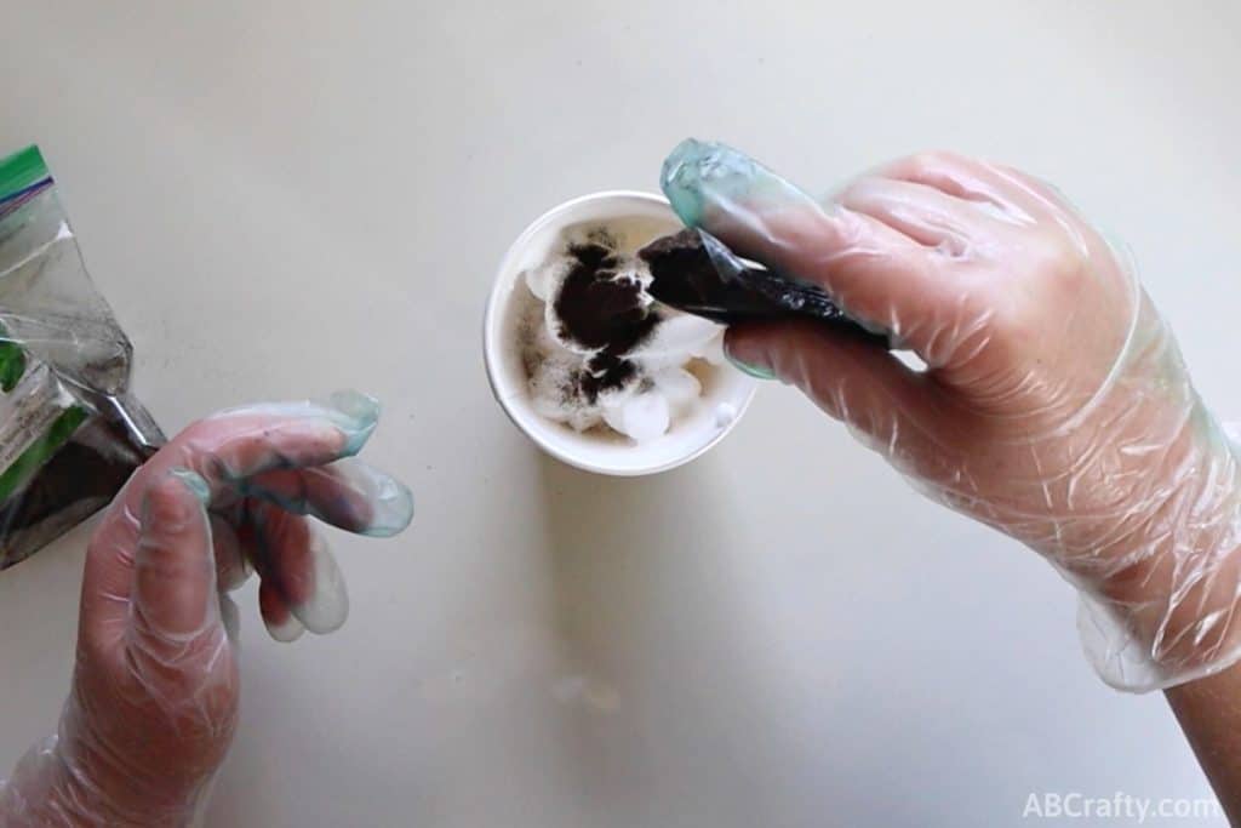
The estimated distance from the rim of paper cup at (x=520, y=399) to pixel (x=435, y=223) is 99 mm.
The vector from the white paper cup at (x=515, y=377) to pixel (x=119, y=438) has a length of 160 mm.
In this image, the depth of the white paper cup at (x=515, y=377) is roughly 496 mm.
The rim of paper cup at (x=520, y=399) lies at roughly 493 mm from the camera.
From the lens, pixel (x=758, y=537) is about 558 mm away.
